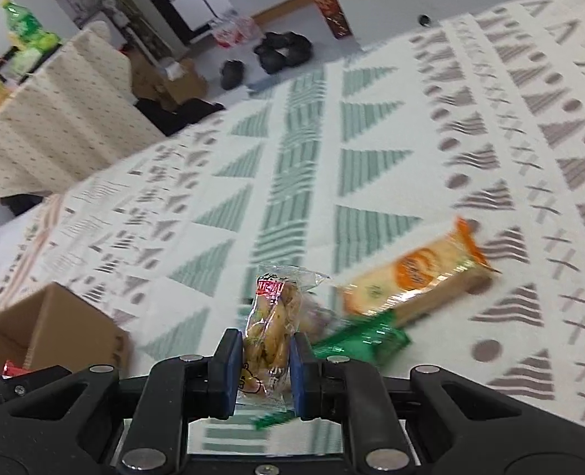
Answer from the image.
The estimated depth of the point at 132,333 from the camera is 38 centimeters.
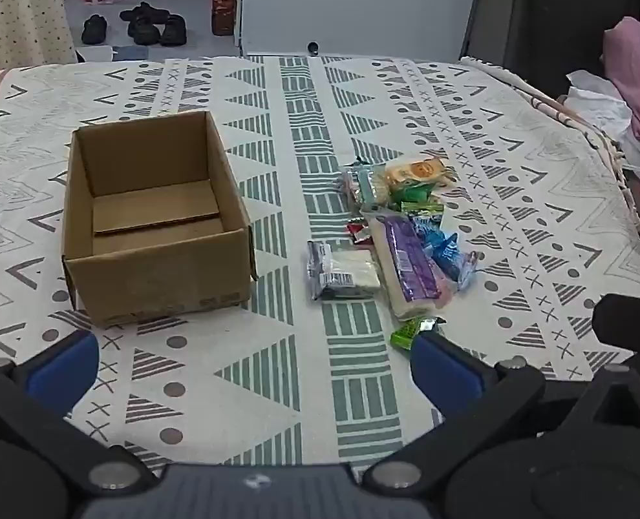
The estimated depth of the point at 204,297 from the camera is 41 centimeters.
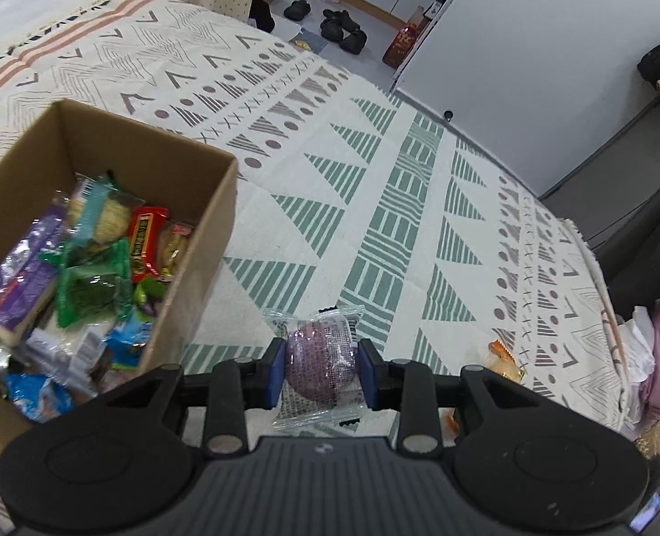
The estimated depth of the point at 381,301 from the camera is 30 centimeters.
